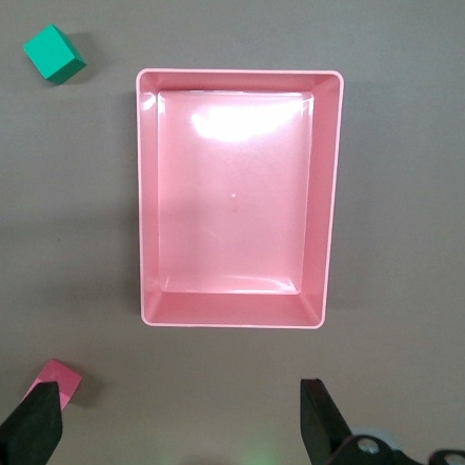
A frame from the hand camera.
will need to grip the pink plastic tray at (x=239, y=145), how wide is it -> Around 241 millimeters
